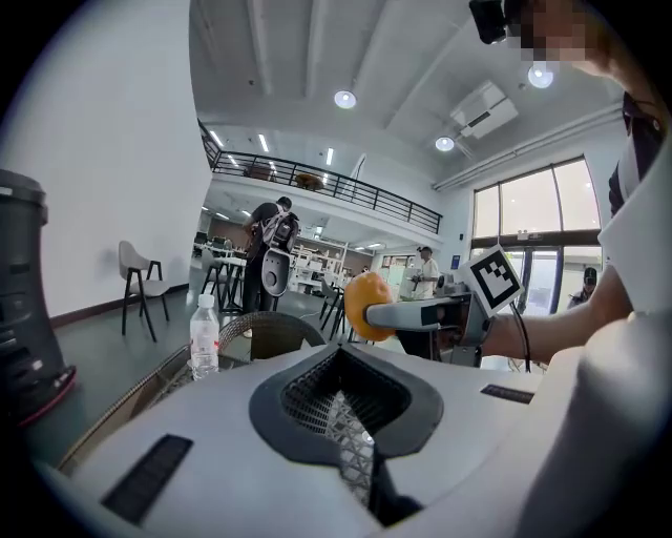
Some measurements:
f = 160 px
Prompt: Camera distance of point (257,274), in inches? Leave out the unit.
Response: 58.1

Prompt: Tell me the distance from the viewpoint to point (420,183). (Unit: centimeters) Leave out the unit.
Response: 466.0

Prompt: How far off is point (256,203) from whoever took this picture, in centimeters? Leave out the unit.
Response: 459.2

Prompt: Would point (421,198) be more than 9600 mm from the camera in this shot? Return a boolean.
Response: false

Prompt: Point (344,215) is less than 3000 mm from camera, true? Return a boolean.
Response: false

